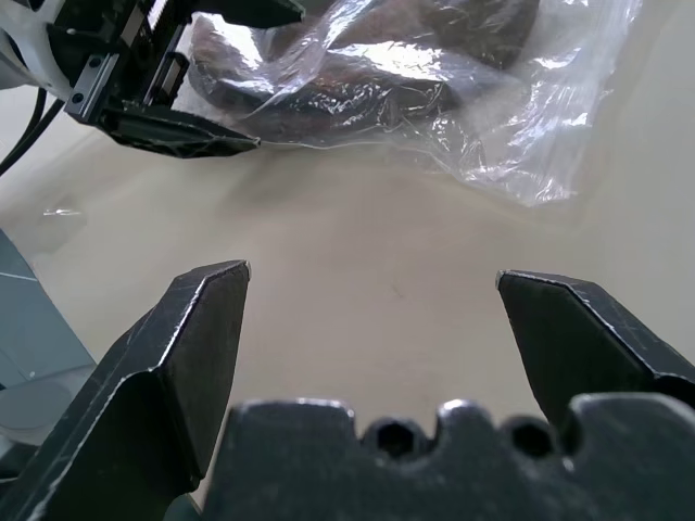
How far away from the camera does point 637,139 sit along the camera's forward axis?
0.545 ft

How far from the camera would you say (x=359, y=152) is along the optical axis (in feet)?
0.678

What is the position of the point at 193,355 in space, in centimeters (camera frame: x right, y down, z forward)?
(-2.3, 1.5, 6.6)

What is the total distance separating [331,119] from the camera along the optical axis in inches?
8.49

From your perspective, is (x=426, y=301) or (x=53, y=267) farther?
(x=53, y=267)

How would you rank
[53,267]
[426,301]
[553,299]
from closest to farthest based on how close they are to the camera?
1. [553,299]
2. [426,301]
3. [53,267]

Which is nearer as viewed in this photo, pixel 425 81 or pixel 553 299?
pixel 553 299

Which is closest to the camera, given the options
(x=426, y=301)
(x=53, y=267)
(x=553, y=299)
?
(x=553, y=299)

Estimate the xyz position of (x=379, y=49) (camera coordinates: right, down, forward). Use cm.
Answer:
(1.9, -10.5, 21.2)

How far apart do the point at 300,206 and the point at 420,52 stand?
94mm

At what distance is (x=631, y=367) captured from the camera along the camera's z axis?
0.062 metres

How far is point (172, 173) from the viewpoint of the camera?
0.836 feet

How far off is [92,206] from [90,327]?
9.4 centimetres

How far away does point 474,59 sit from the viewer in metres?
0.200

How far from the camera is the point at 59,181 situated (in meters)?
0.301

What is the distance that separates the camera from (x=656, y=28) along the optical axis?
185 millimetres

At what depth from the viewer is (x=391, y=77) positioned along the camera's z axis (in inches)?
8.03

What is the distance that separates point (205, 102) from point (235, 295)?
0.684 feet

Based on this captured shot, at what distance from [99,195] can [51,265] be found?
2.05 inches

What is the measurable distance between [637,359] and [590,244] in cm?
10.5

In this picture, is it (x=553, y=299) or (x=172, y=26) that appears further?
(x=172, y=26)

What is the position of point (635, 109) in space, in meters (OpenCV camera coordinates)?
(0.119, -0.061, 0.172)

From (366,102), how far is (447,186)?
0.201 ft
